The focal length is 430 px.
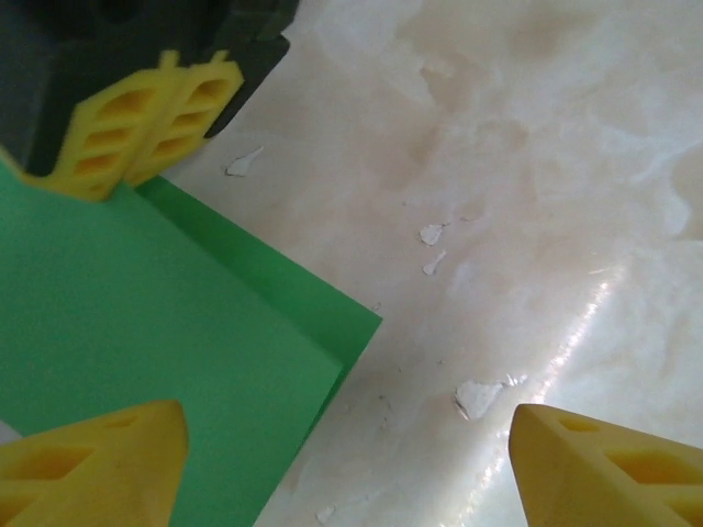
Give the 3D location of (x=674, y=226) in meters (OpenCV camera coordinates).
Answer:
(0.113, -0.014, 0.146)

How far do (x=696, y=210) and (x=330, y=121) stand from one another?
131 millimetres

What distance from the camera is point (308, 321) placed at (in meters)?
0.147

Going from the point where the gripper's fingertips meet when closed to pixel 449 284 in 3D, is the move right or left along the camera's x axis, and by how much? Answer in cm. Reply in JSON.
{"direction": "right", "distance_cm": 3.5}

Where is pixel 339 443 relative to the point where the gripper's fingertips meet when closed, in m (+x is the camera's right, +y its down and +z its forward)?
(-0.002, 0.025, 0.052)

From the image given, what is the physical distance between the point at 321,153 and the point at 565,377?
114 mm

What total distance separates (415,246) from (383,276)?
0.050 feet

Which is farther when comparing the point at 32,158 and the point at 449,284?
the point at 449,284

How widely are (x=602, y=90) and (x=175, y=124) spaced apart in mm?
144

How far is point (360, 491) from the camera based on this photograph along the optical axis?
144 millimetres

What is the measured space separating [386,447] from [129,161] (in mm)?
116

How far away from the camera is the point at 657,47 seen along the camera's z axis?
0.500 feet

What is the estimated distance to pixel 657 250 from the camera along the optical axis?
5.73 inches

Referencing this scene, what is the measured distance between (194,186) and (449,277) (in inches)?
3.83

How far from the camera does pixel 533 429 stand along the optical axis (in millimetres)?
84

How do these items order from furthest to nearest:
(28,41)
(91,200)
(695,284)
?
(695,284), (91,200), (28,41)

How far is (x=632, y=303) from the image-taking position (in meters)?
0.144

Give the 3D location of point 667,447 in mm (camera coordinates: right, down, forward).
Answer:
(54, 30, 71)

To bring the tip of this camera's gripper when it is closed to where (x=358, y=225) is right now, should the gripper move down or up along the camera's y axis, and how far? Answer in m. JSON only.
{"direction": "up", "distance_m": 0.049}

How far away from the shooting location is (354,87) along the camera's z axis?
15.8cm

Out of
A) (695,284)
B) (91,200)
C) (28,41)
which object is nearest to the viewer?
(28,41)

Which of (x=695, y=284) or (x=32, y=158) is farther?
(x=695, y=284)

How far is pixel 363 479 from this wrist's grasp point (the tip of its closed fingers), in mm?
63

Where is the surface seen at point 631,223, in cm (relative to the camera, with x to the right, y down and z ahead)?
(9.9, -1.5, 14.7)

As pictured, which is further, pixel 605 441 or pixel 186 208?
pixel 186 208

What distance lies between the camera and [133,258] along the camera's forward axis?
0.113 metres

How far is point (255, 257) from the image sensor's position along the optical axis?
0.498 feet
